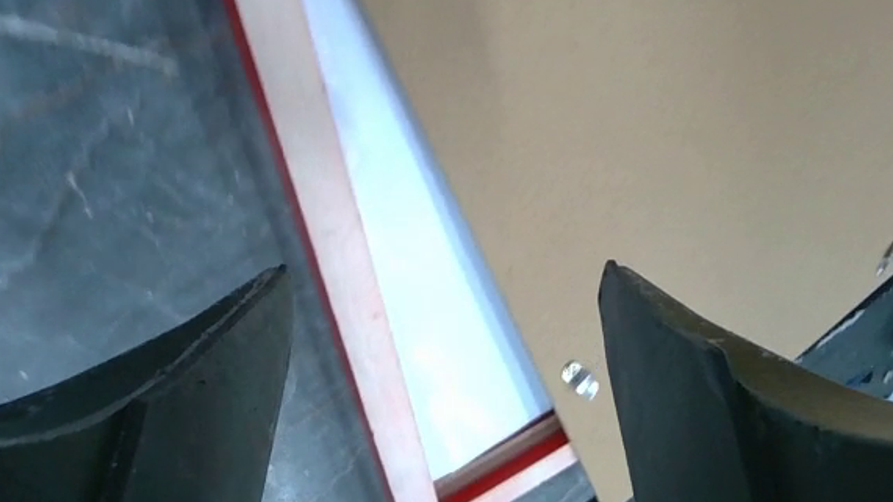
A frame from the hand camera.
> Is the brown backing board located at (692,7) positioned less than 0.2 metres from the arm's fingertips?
yes
